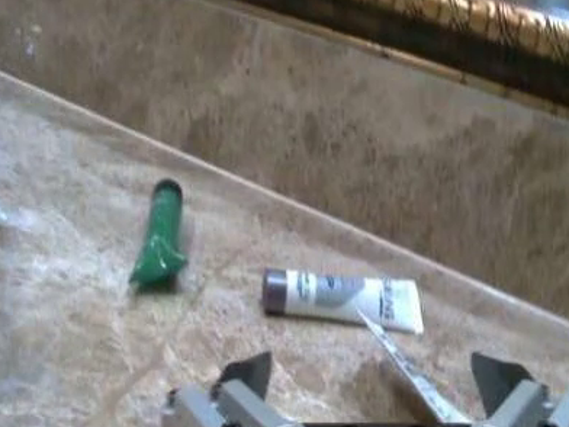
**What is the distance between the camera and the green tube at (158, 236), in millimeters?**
~318 mm

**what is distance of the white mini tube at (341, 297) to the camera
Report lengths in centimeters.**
~32.0 cm

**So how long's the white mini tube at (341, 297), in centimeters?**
~11.6 cm

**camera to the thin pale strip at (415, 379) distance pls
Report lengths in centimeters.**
~28.1 cm

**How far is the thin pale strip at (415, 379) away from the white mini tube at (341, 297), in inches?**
~2.7 in

